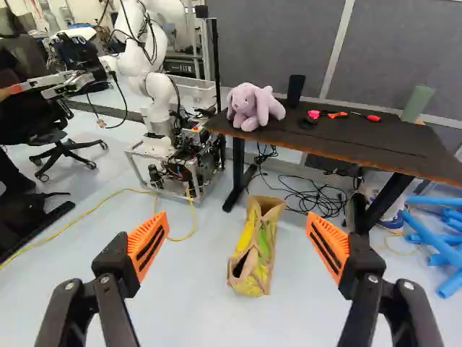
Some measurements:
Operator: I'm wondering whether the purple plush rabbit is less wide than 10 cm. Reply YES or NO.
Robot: NO
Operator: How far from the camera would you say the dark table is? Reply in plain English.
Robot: The camera sees the dark table at a depth of 73.9 cm.
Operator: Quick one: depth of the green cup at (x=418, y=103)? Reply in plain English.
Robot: The depth of the green cup at (x=418, y=103) is 84.9 cm.
